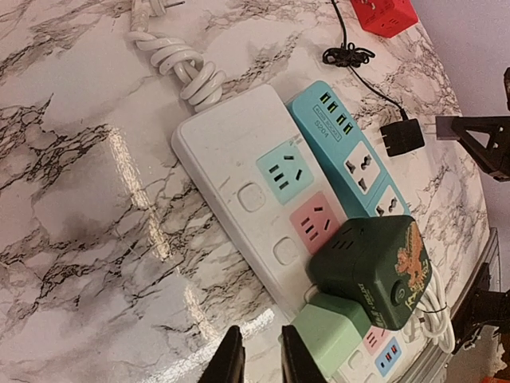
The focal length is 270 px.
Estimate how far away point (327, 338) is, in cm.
13.2
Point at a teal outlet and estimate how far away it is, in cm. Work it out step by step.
Location: (285, 171)
Opposite edges: (272, 149), (298, 193)
Apparent span = √((298 - 272)² + (193 - 149)²) = 51 px
Actual span ≈ 3.4 cm
Distance = focal length · actual span / apparent span = 270 · 3.4 / 51 = 18.0 cm
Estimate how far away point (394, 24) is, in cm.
26.9
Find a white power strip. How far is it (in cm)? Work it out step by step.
Location: (245, 153)
Opposite edges: (215, 105), (309, 257)
Apparent span = √((309 - 215)² + (257 - 105)²) = 179 px
Actual span ≈ 11.7 cm
Distance = focal length · actual span / apparent span = 270 · 11.7 / 179 = 17.6 cm
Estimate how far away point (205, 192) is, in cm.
16.5
